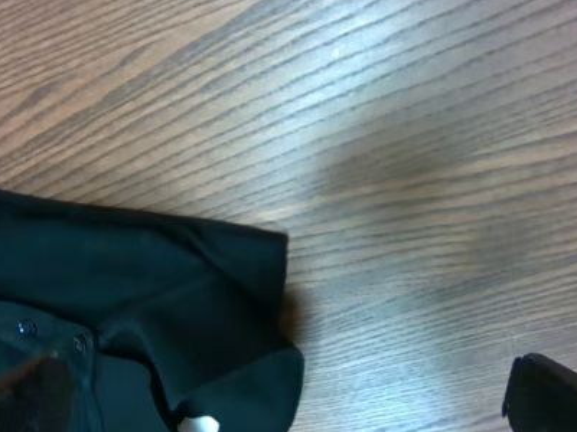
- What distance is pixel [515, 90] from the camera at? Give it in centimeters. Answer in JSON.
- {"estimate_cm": 25.2}
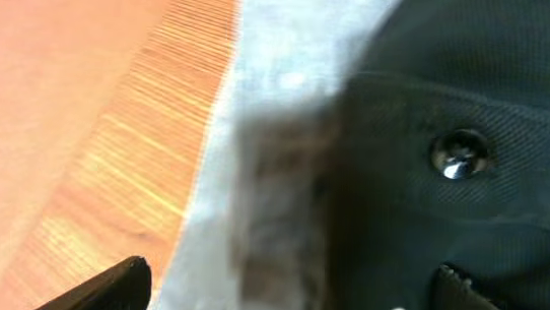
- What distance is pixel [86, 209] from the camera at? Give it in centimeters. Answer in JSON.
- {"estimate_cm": 25.4}
